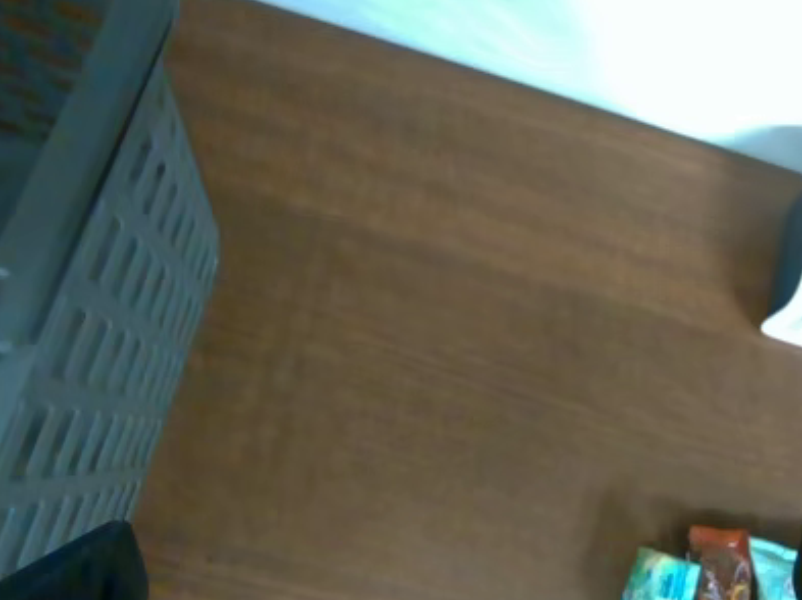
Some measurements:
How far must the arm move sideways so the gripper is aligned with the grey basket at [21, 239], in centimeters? 12 cm left to line up with the grey basket at [21, 239].
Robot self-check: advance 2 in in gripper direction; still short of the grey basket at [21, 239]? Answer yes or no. Yes
